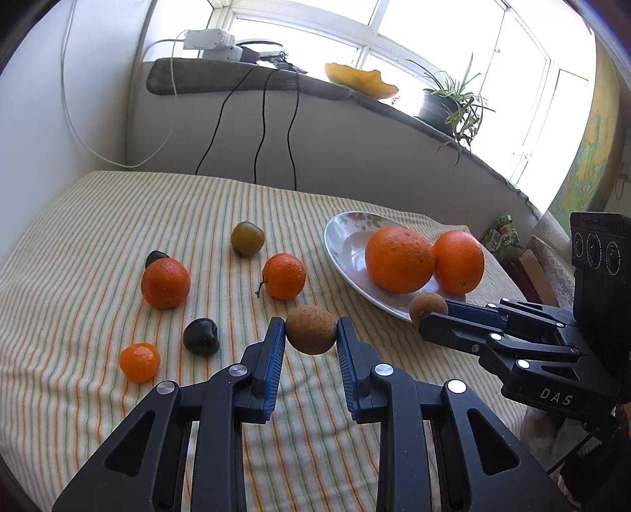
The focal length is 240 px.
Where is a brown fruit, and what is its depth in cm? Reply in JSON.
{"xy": [310, 326], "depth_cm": 10.8}
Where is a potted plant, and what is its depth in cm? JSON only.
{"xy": [454, 111], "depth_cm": 42.7}
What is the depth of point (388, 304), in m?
0.214
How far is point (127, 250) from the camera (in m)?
0.181
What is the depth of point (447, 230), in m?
0.447
